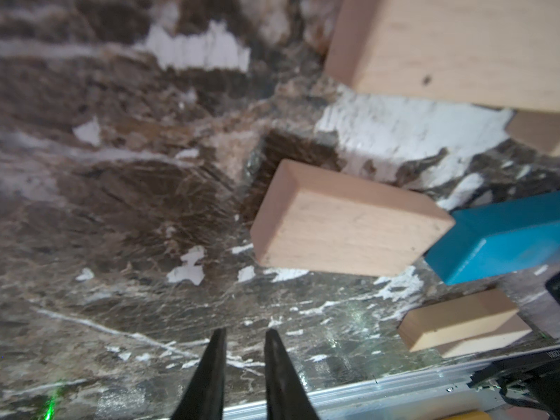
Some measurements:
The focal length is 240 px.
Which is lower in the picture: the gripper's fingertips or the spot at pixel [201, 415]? the spot at pixel [201, 415]
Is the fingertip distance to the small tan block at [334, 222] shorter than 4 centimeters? no
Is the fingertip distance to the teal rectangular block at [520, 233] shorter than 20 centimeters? yes
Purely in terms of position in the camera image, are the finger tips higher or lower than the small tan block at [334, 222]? lower
